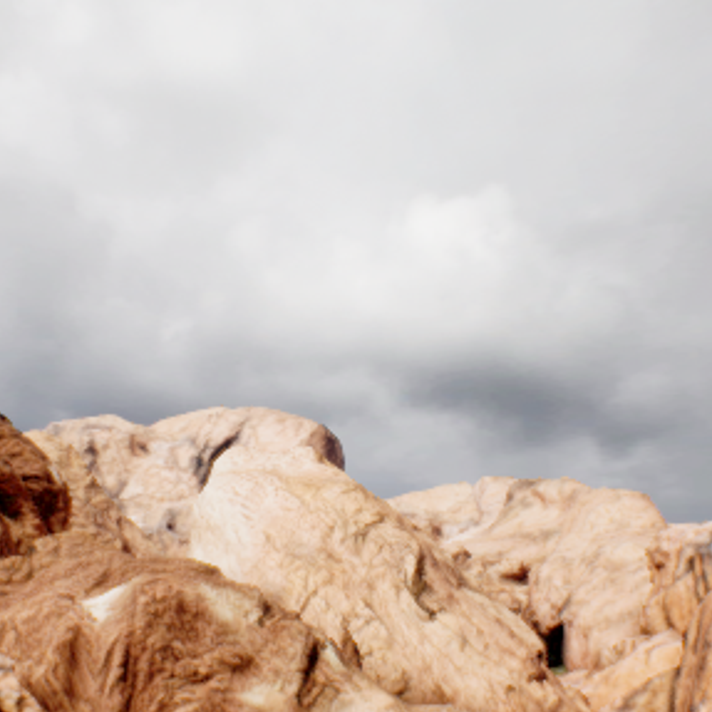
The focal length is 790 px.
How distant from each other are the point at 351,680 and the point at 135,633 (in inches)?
322

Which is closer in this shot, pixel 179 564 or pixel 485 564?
pixel 179 564

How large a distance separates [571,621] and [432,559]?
110 feet

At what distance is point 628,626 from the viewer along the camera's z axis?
62.4m

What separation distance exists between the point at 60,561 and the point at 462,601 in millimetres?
19127

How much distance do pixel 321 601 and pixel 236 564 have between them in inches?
192

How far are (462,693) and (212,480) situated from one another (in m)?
18.1

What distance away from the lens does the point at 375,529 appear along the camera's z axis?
3844cm

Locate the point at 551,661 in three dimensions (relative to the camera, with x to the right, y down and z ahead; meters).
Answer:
(18.32, 29.00, 75.80)

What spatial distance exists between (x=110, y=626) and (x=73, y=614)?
5.02ft

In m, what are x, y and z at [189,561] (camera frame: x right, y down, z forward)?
(-6.98, 8.62, 32.70)

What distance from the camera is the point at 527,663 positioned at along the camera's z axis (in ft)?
126

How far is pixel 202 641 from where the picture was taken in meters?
28.6

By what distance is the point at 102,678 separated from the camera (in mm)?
26935

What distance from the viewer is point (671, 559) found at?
6194 cm

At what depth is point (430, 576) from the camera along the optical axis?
3836cm

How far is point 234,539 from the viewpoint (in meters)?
39.6

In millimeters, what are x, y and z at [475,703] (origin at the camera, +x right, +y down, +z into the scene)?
(4937, 14717, 33692)

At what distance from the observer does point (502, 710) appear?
34.0 m
